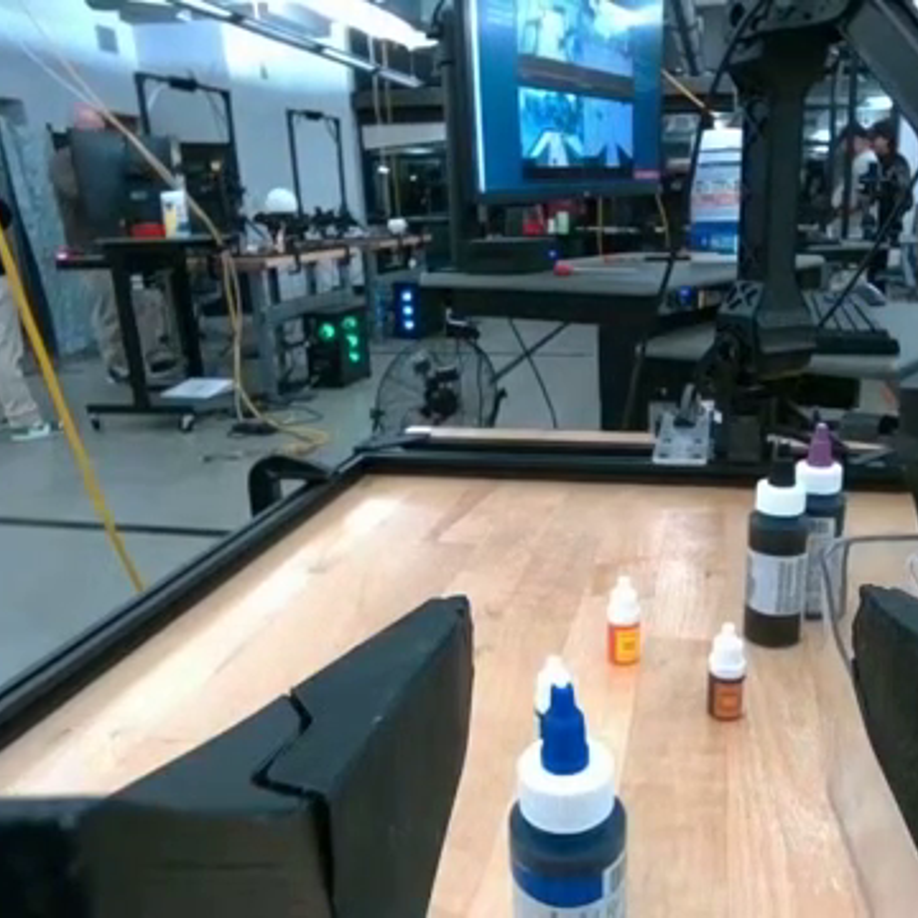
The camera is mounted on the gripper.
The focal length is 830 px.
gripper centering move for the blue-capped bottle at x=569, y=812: 14 mm to the left; 111 mm down
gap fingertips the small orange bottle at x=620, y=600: 361 mm
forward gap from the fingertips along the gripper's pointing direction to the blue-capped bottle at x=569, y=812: 84 mm
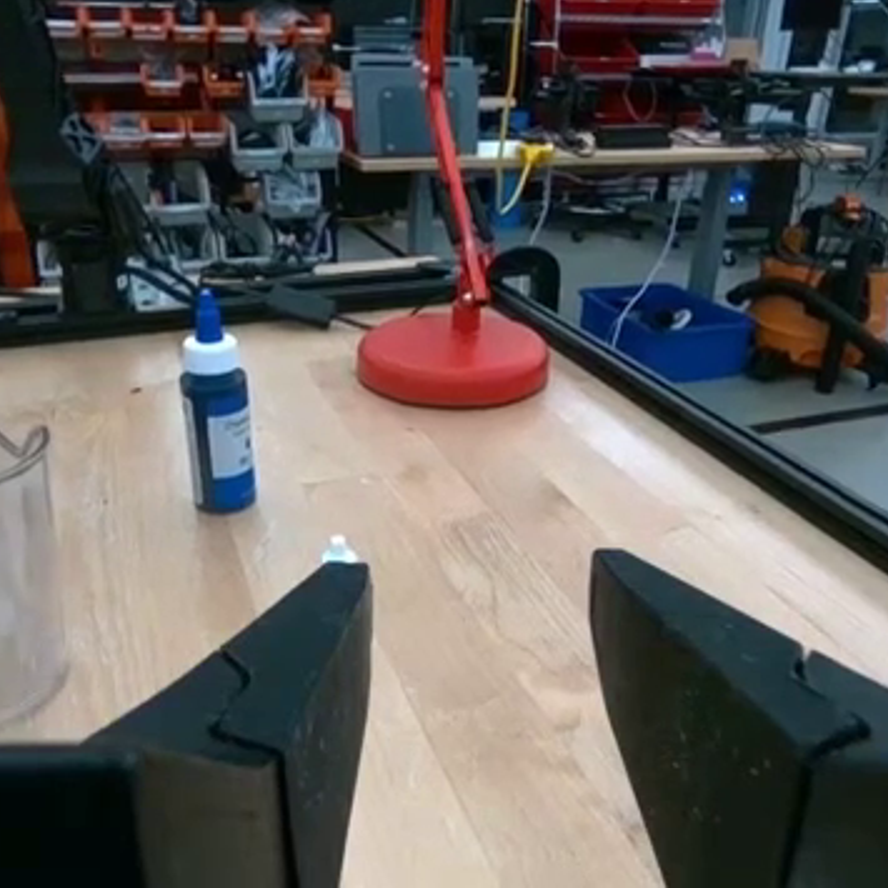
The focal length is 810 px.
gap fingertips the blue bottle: 333 mm
